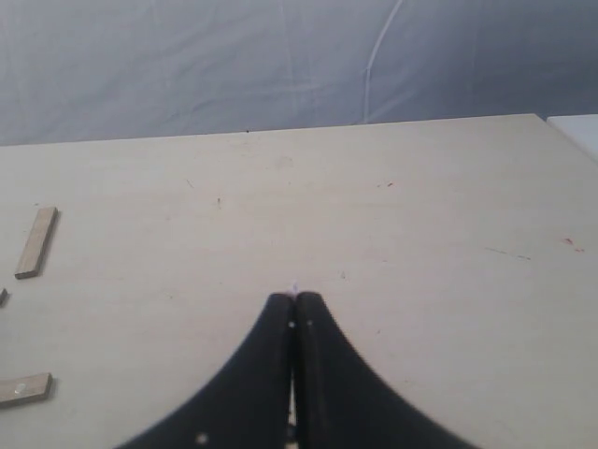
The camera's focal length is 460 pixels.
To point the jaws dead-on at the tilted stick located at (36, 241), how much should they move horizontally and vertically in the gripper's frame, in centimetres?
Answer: 26.4 left, 13.0 down
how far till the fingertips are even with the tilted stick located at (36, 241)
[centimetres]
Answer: 33.7
